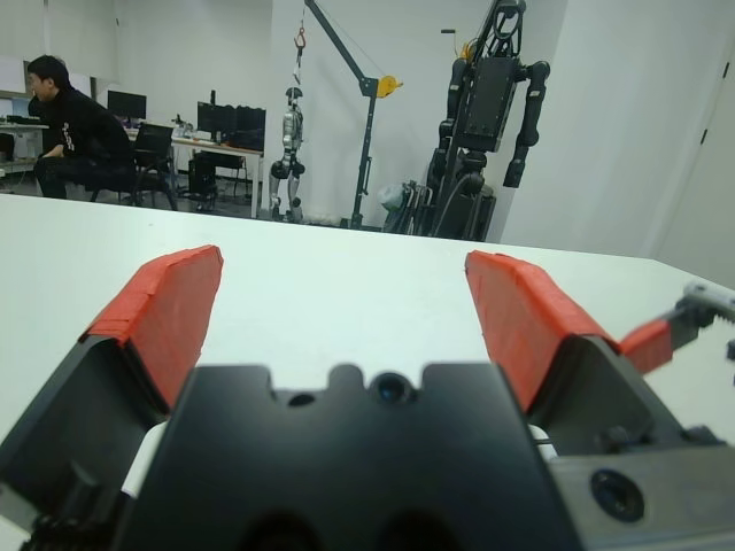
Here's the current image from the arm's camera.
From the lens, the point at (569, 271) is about 0.63 m away.
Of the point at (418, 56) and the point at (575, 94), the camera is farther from the point at (418, 56).
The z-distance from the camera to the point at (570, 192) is 2.35 m.
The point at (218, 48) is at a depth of 3.71 m.
